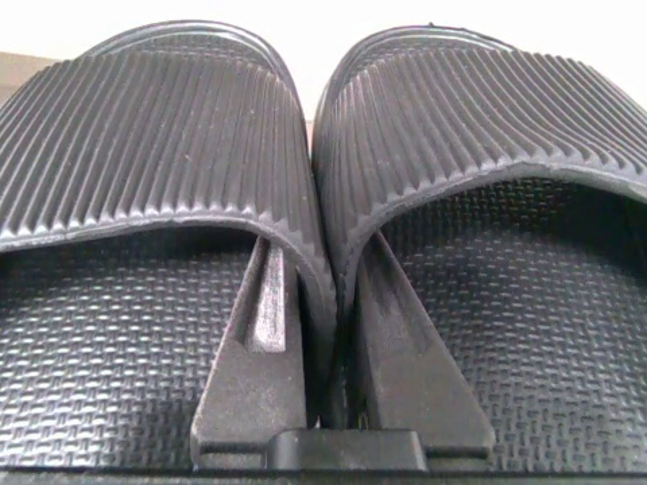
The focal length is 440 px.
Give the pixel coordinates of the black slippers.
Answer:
[127, 160]

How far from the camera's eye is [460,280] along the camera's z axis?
5.04 inches

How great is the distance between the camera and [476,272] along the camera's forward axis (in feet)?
0.428

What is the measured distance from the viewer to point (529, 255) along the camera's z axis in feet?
0.457

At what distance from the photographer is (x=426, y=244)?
133 mm
